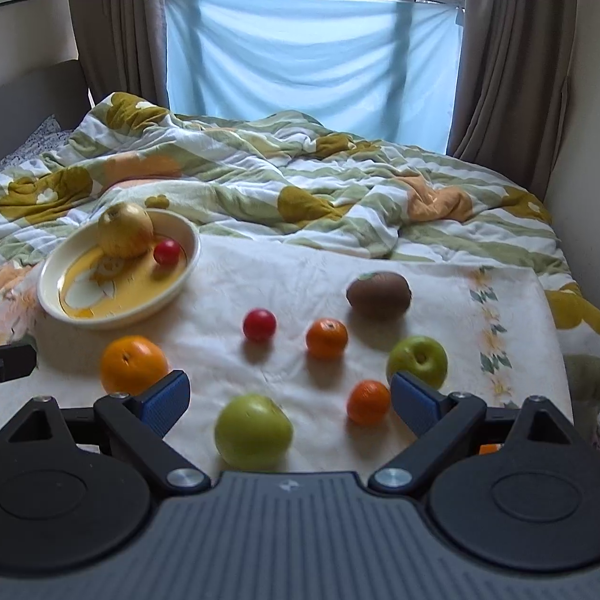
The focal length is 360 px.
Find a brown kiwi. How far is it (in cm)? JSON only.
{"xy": [376, 294], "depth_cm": 32.5}
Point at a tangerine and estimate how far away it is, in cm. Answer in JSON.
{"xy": [134, 363], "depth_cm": 24.8}
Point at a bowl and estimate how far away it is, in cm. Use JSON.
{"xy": [168, 223], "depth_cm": 42.1}
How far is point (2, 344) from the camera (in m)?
0.300
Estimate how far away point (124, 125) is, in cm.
99.7
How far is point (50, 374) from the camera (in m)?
0.280
